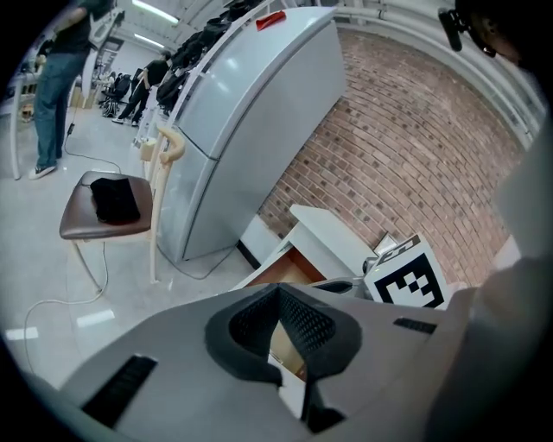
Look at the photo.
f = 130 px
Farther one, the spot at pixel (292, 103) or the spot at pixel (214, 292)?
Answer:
The spot at pixel (214, 292) is deeper.
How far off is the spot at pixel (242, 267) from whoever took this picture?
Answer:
I'd say 39.0 in.
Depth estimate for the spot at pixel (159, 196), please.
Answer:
Somewhere near 12.1 in.
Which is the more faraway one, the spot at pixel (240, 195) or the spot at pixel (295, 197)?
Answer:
The spot at pixel (295, 197) is deeper.
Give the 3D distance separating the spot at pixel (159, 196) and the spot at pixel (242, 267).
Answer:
That's roughly 32.3 in.
